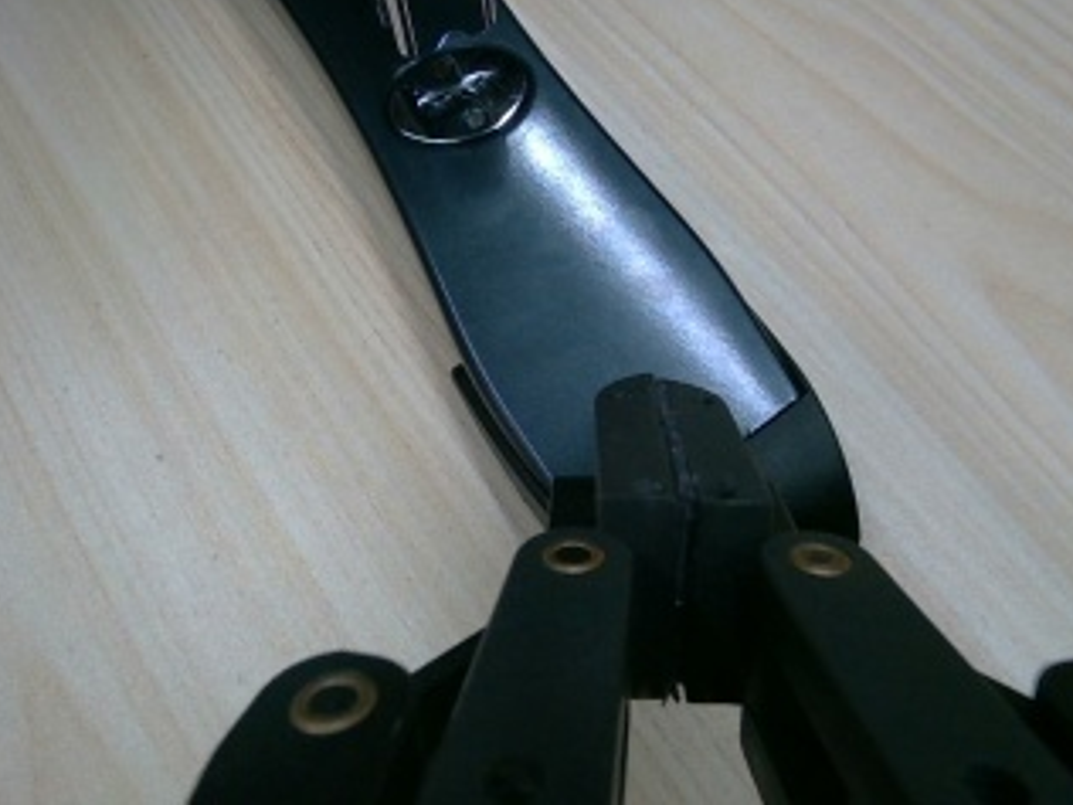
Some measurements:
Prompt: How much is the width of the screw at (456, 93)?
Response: 26 mm.

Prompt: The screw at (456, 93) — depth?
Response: 139 mm.

